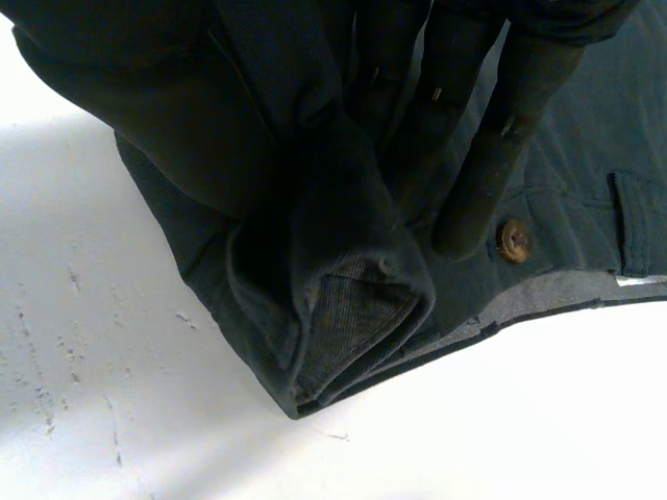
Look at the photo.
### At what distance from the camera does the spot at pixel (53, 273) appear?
11.7cm

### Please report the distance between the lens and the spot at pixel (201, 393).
12.6cm

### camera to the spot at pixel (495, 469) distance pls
16.0cm

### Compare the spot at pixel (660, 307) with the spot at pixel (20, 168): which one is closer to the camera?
the spot at pixel (20, 168)

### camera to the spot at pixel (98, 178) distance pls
12.4cm

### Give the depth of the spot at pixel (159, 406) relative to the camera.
12.1cm

